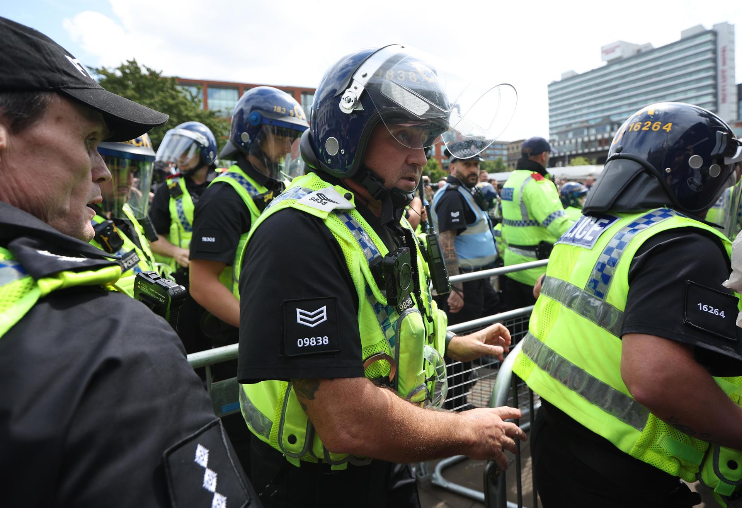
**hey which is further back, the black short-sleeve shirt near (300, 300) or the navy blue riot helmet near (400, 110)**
the navy blue riot helmet

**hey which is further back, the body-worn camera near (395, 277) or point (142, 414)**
the body-worn camera near (395, 277)

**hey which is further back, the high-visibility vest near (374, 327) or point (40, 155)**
the high-visibility vest near (374, 327)

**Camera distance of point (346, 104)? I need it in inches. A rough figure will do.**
41 in

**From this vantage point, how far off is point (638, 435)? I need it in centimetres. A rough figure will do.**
107 cm

